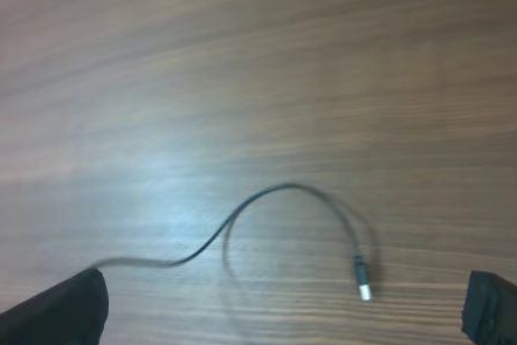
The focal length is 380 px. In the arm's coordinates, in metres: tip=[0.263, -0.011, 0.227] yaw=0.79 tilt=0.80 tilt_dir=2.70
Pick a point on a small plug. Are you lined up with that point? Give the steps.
Small plug: pixel (364, 290)
Spot straight below the gripper: (387, 280)
Offset right in the picture ≈ -0.019 m
Offset up in the picture ≈ -0.008 m
Picture right, in the arm's axes = (cos(yaw), sin(yaw)) = (cos(0.79), sin(0.79)) = (0.704, 0.710)
Picture up, in the arm's axes = (-sin(yaw), cos(yaw)) = (-0.710, 0.704)
Move = offset right × picture right + offset up × picture up = -0.019 × (0.704, 0.710) + (-0.008) × (-0.710, 0.704) = (-0.008, -0.019) m
New position = tip + move = (0.263, -0.011) + (-0.008, -0.019) = (0.255, -0.030) m
Length of the move = √((-0.008)² + (-0.019)²) = 0.021 m
Lined up (within 0.02 m)? 0.021 ≥ 0.02, so no
